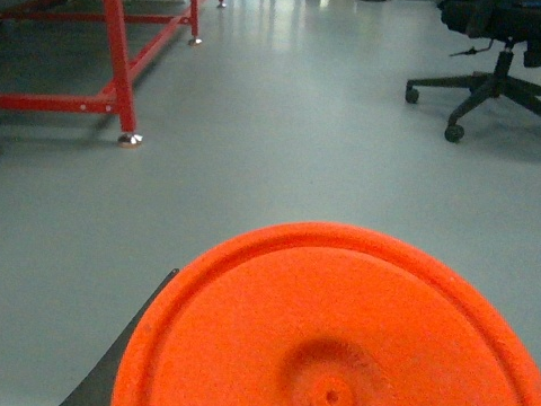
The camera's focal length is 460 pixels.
Query: Where in the image can you see an orange disc? Answer "n/a" if you can't see it.
Result: x=333, y=346
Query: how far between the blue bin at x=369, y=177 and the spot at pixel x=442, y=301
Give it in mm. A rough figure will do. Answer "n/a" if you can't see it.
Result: n/a
Query: Need depth of the spot at pixel x=379, y=390 from the camera. Give it in mm. A rough figure will do.
Result: About 73 mm.
